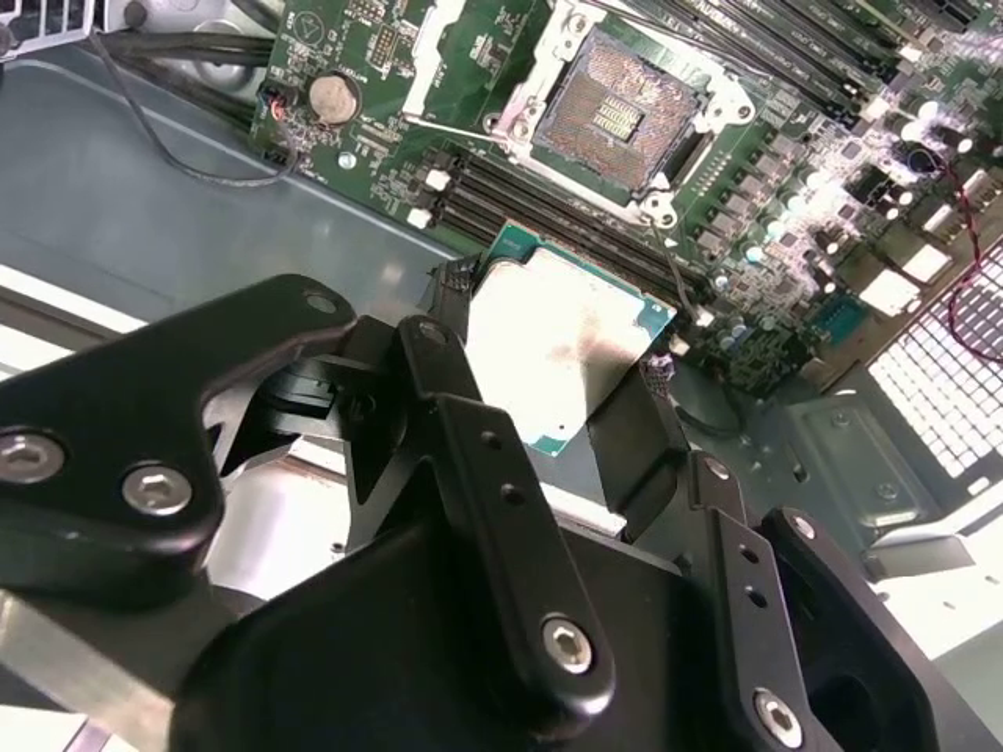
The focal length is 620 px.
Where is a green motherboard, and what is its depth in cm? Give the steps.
Location: (746, 141)
Edge pixels: (350, 197), (992, 197)
Size in pixels = 992 - 350 = 642 px
Actual size ~ 29.0 cm
Distance from the camera = focal length * actual size / size in pixels = 620 * 29.0 / 642 = 28.0 cm
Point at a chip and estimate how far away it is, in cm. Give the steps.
Location: (618, 116)
Edge pixels: (562, 85), (675, 146)
Size in pixels = sqrt((675 - 562)**2 + (146 - 85)**2) = 128 px
Actual size ~ 5.7 cm
Distance from the camera = focal length * actual size / size in pixels = 620 * 5.7 / 128 = 27.6 cm
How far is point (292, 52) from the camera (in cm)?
26.0
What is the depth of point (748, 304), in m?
0.323
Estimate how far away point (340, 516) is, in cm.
42.8
